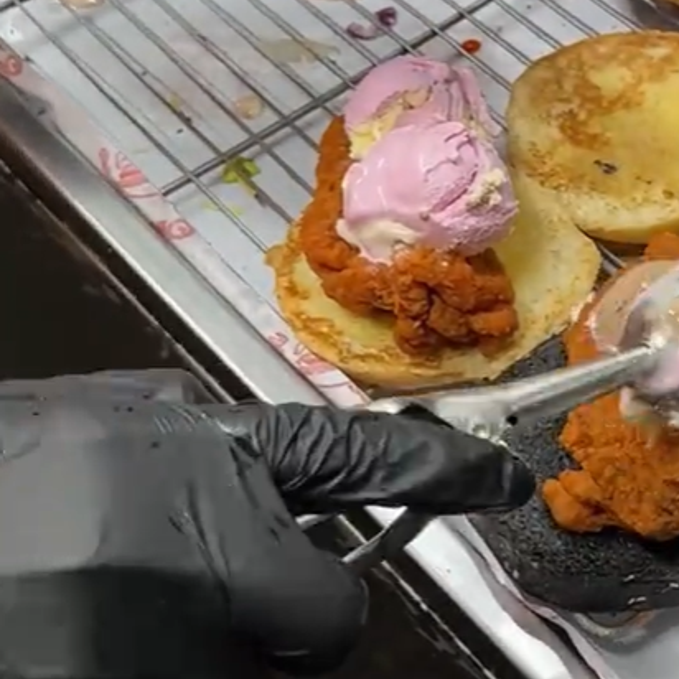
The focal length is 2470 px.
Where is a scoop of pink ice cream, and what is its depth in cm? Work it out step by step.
Location: (427, 193)
Endpoints: (343, 203), (510, 182)
Size in pixels = sqrt((510 - 343)^2 + (203 - 182)^2) = 168 px
Physical size: about 6.0 cm
Depth = focal length * physical size / size in pixels = 2470 * 6.0 / 168 = 88.2 cm
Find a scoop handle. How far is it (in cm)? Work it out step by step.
Location: (526, 393)
Endpoints: (371, 409), (655, 363)
Size in pixels = sqrt((655 - 371)^2 + (409 - 363)^2) = 288 px
Physical size: about 8.8 cm
Depth = focal length * physical size / size in pixels = 2470 * 8.8 / 288 = 75.5 cm
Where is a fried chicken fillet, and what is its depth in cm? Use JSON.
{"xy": [655, 460], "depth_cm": 80.0}
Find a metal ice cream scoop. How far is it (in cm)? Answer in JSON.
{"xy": [627, 365], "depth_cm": 78.1}
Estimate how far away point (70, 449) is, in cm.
71.6
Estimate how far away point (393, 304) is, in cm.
90.2
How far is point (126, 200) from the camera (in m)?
0.969
